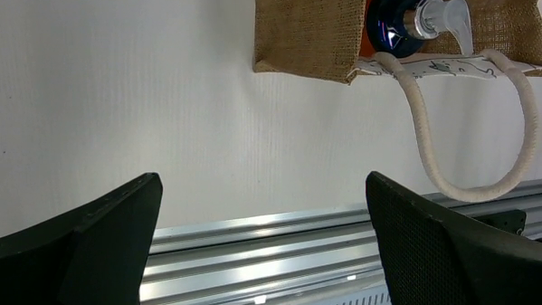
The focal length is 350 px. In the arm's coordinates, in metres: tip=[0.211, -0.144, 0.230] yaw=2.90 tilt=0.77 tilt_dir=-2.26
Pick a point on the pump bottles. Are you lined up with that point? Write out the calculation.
Pump bottles: at (416, 4)
Where the gripper would land if it went straight down: (177, 117)
Offset right in the picture ≈ 0.137 m
Offset up in the picture ≈ 0.088 m
Picture right, in the arm's axes = (cos(yaw), sin(yaw)) = (cos(2.90), sin(2.90)) = (-0.971, 0.239)
Picture up, in the arm's axes = (-sin(yaw), cos(yaw)) = (-0.239, -0.971)
Move = offset right × picture right + offset up × picture up = 0.137 × (-0.971, 0.239) + 0.088 × (-0.239, -0.971) = (-0.154, -0.053) m
Target = tip + move = (0.211, -0.144) + (-0.154, -0.053) = (0.057, -0.197) m
Length of the move = √((-0.154)² + (-0.053)²) = 0.163 m
Lined up (within 0.02 m)? 0.163 ≥ 0.02, so no
